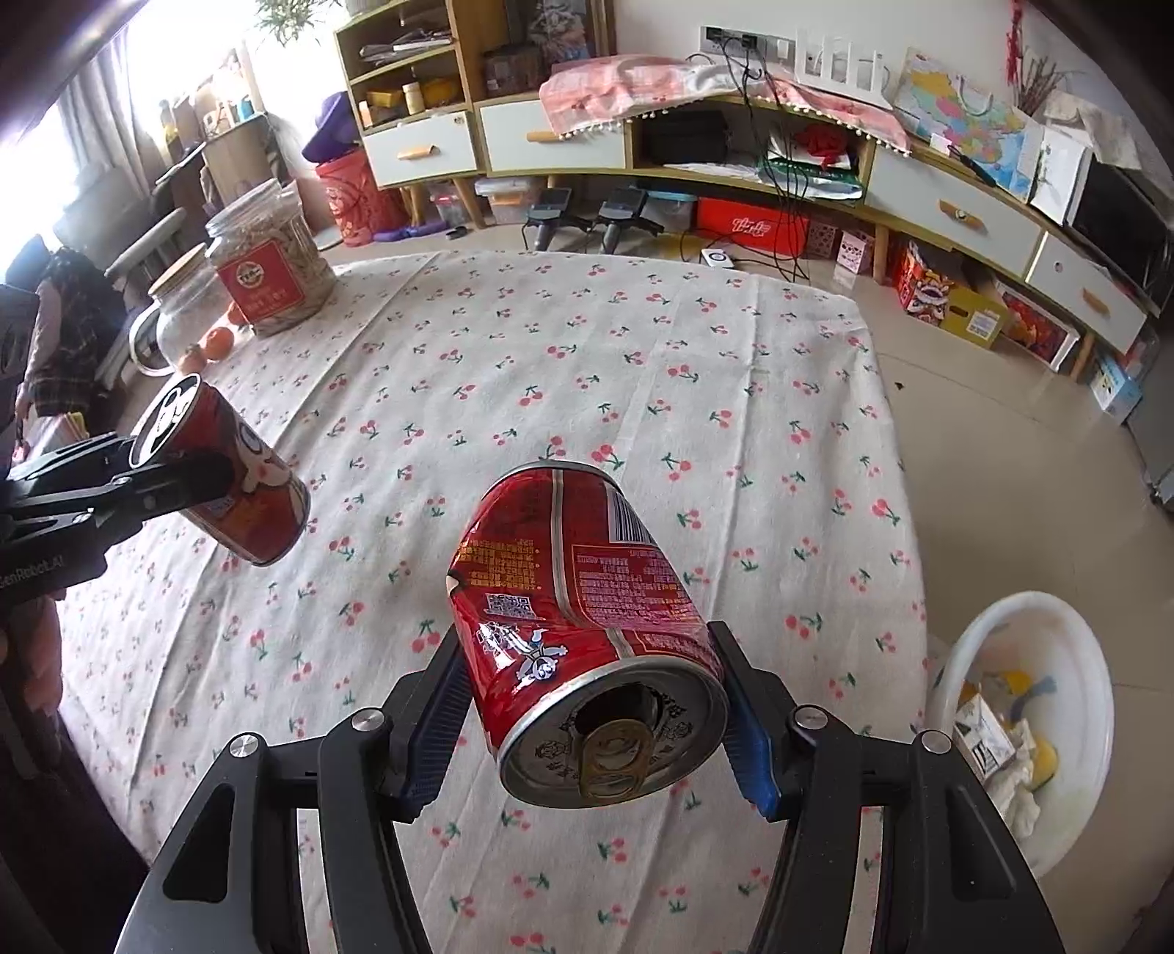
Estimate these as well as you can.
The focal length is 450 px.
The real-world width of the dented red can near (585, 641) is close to 51 mm.
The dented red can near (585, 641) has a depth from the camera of 82 mm.
